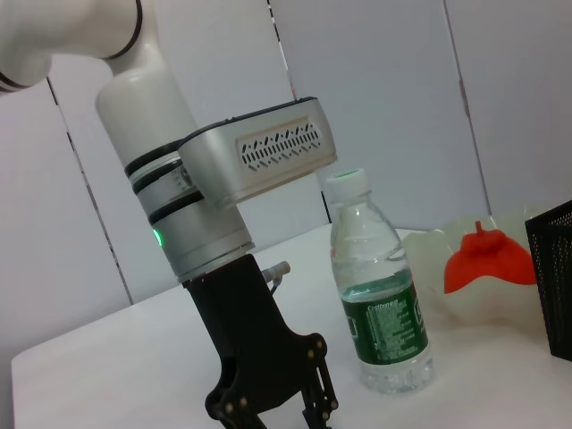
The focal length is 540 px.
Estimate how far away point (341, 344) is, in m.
0.554
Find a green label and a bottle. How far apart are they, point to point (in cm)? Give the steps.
Green label: at (386, 326), depth ≈ 42.3 cm
Bottle: at (370, 267), depth ≈ 41.7 cm
Gap in the image plane ≈ 4.8 cm
Depth gap = 42.3 - 41.7 = 0.6 cm
Total distance = √(gap in the image plane² + depth gap²) = √(4.8² + 0.6²) = 4.8 cm
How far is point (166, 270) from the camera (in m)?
0.953
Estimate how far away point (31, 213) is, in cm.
84.8
